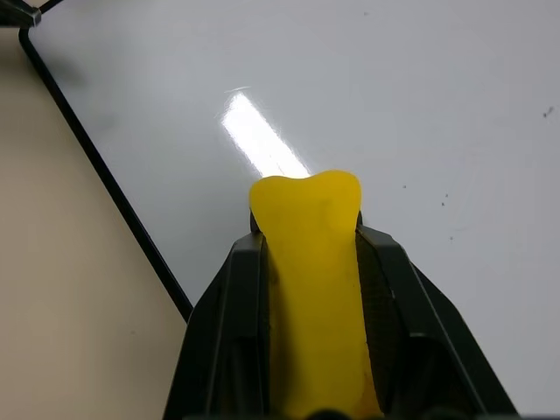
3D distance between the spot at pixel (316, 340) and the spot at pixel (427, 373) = 28 millimetres
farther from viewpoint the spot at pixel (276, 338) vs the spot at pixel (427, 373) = The spot at pixel (276, 338)
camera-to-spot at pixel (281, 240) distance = 96 millimetres
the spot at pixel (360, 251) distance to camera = 89 millimetres
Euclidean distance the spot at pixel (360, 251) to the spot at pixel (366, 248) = 4 millimetres
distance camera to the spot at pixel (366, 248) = 86 millimetres
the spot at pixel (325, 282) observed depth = 90 millimetres
